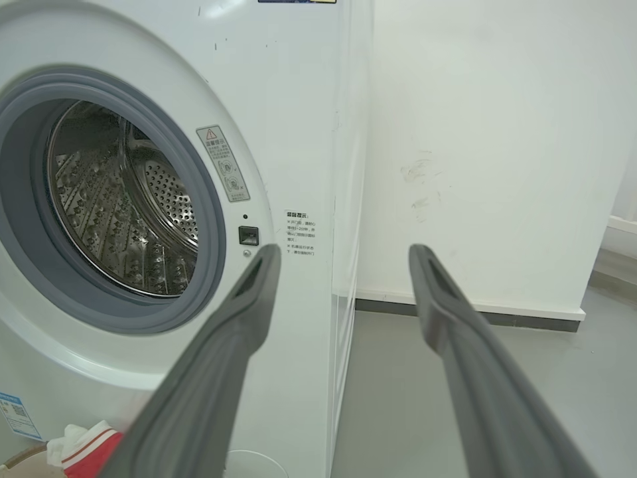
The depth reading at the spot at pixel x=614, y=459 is 57.4 centimetres.
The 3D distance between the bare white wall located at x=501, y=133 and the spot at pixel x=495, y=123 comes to 3.1 centimetres.
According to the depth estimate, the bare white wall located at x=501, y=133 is 81.7 centimetres from the camera.
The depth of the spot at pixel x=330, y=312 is 37.2 centimetres.
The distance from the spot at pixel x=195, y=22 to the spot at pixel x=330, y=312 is 31.1 centimetres.
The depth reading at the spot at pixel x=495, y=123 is 81.3 centimetres.
